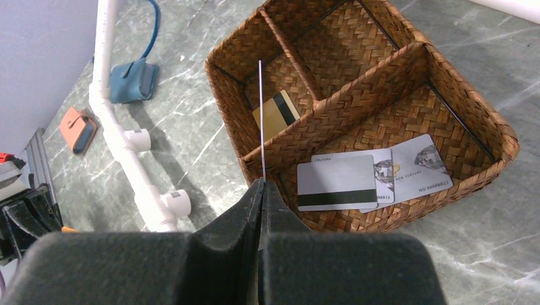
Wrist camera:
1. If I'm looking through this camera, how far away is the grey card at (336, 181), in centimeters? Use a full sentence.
The depth of the grey card at (336, 181) is 29.4 centimeters.
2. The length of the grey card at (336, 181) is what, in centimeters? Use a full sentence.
The actual length of the grey card at (336, 181) is close to 8.4 centimeters.
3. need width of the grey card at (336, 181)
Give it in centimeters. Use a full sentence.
The grey card at (336, 181) measures 5.2 centimeters across.
